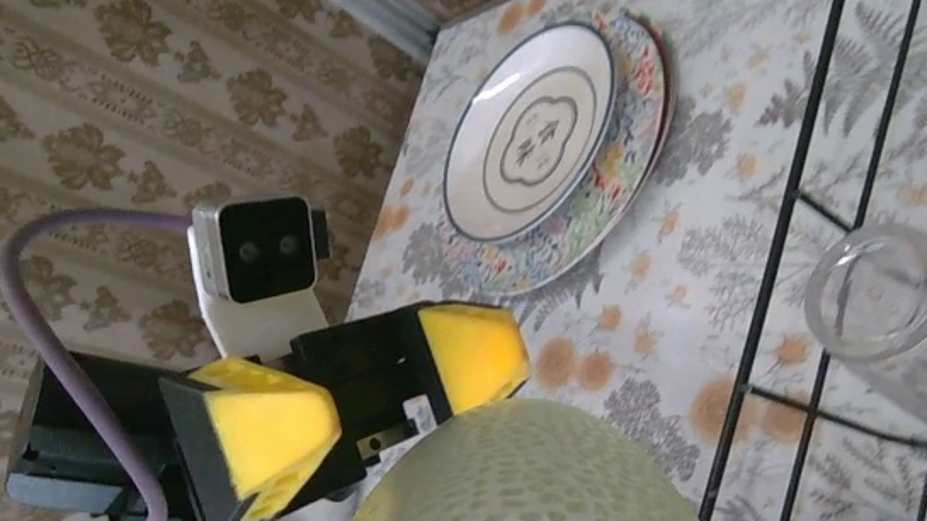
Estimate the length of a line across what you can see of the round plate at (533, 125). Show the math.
Physical span ~ 19.6 cm
Edge pixels: (456, 228), (604, 39)
Span in the image = sqrt((604 - 456)**2 + (228 - 39)**2) = 240 px
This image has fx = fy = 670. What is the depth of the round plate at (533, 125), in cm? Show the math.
Depth = focal length * physical span / span in the image = 670 * 19.6 / 240 = 54.7 cm
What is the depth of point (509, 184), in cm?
58.1
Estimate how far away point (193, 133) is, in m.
0.72
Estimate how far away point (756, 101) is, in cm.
44.2
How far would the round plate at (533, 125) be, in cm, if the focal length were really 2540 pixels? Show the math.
Depth = focal length * physical span / span in the image = 2540 * 19.6 / 240 = 207.4 cm
